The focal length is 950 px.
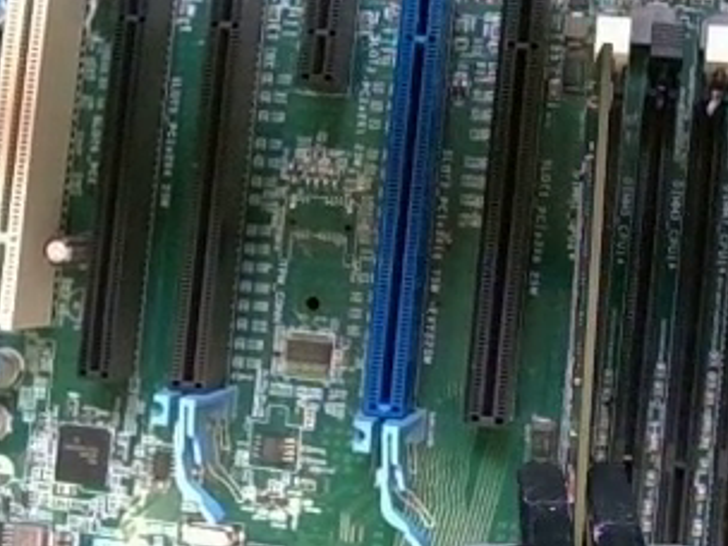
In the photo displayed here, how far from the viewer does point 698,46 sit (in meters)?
0.181

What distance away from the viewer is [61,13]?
0.203m

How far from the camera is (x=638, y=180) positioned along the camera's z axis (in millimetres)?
182

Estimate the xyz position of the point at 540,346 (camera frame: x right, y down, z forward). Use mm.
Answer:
(36, 15, 189)

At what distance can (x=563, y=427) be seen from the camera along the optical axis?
0.189 metres

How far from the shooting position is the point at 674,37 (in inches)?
6.51

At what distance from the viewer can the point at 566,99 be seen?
0.188 m

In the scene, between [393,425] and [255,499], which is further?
[255,499]

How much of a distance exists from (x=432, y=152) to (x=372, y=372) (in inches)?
1.79

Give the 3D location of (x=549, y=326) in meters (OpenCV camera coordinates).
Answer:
(0.038, 0.011, 0.189)

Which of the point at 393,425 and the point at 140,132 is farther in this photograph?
the point at 140,132

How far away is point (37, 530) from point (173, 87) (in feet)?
0.325

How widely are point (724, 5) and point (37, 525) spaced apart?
18.1 centimetres

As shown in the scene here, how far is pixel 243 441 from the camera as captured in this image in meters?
0.205

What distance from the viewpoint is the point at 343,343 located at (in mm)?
200

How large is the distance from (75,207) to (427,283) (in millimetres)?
78

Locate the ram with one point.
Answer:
[592,264]

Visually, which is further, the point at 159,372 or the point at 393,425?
the point at 159,372
